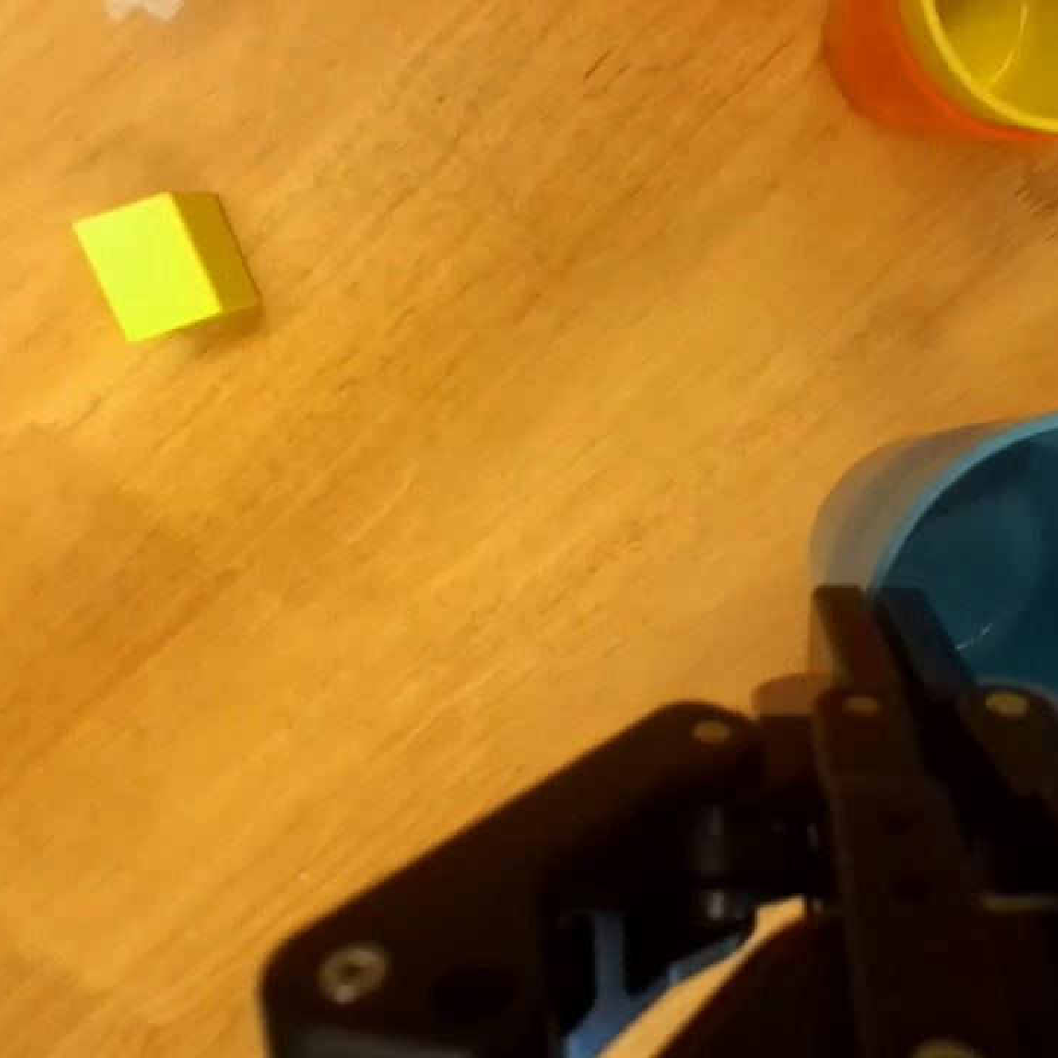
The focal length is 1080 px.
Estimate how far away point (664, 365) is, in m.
0.356
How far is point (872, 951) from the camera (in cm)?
7.9
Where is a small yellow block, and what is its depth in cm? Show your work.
Location: (159, 244)
Opposite edges: (101, 285), (234, 241)
Size in pixels = sqrt((234 - 101)^2 + (285 - 241)^2) = 140 px
Real size ≈ 3.9 cm
Depth = focal length * real size / size in pixels = 1080 * 3.9 / 140 = 30.1 cm
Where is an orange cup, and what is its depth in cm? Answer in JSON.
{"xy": [891, 90], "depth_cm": 30.3}
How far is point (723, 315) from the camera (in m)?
0.354
